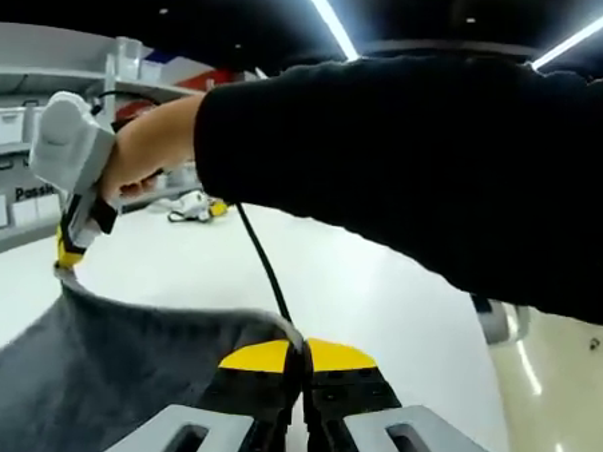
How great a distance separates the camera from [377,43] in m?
4.02

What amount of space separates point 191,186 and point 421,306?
125.00 inches

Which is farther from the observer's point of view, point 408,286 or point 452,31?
point 452,31

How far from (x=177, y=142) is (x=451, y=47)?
534.9 centimetres

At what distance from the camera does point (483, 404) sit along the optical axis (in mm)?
150

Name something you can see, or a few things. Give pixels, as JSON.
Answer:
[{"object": "long black sleeve", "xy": [461, 189]}, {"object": "thin black cable", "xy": [265, 262]}]

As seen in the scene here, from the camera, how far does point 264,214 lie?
2.932ft

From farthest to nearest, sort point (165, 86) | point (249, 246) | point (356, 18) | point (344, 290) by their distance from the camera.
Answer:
point (356, 18) > point (165, 86) > point (249, 246) > point (344, 290)

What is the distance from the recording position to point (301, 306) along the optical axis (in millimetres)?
335

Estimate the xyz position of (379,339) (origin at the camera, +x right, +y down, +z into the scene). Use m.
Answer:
(0.078, 0.113, 0.261)

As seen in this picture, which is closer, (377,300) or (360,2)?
(377,300)

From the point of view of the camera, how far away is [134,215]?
1029mm

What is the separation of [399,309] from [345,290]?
8.3 centimetres

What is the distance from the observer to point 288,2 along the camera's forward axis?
8.340 ft

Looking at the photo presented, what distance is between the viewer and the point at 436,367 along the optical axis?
20.6cm

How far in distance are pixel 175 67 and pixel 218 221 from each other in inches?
147.45

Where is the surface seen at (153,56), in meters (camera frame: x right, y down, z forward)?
(-1.947, -2.215, 2.876)

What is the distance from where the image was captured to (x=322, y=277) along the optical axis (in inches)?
16.33
